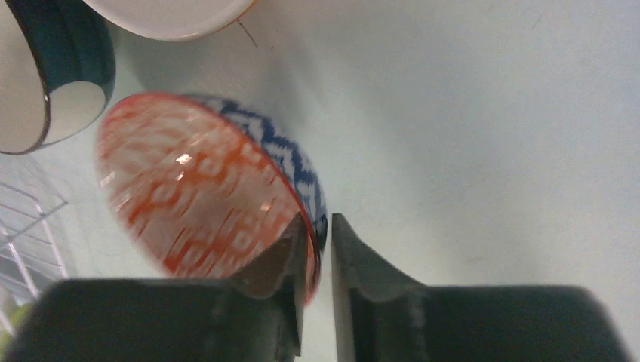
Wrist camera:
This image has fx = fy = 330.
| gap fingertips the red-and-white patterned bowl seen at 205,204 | 0.07 m |
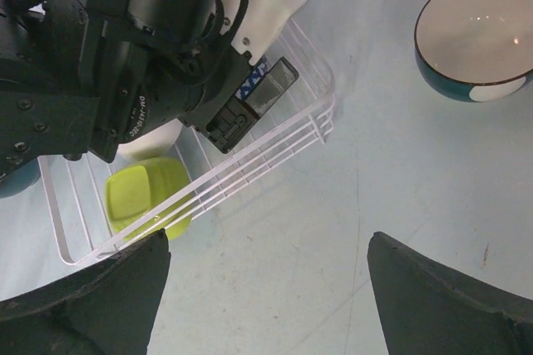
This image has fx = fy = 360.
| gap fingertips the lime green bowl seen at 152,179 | 0.27 m |
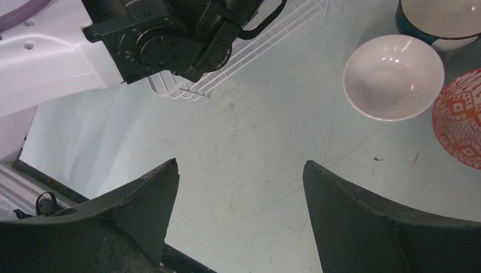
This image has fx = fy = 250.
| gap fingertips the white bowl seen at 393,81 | 0.30 m |
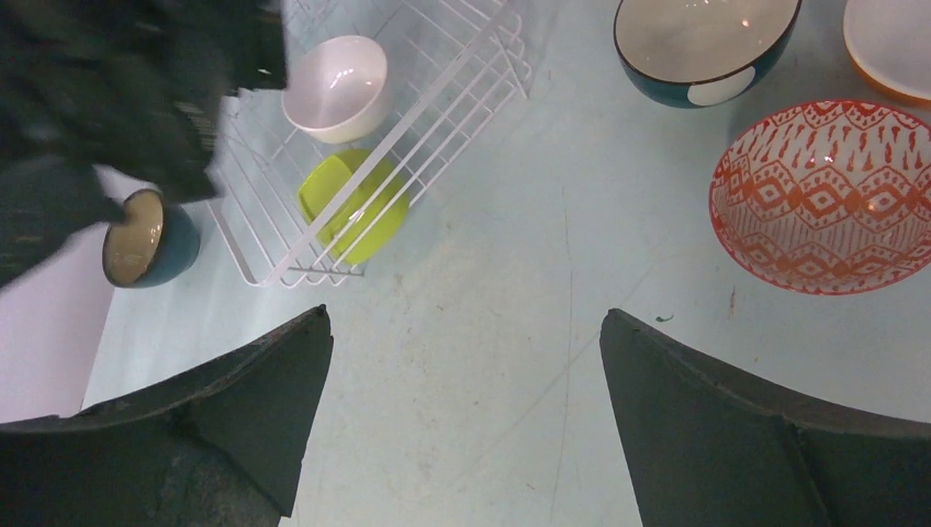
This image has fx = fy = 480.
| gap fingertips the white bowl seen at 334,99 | 0.40 m |
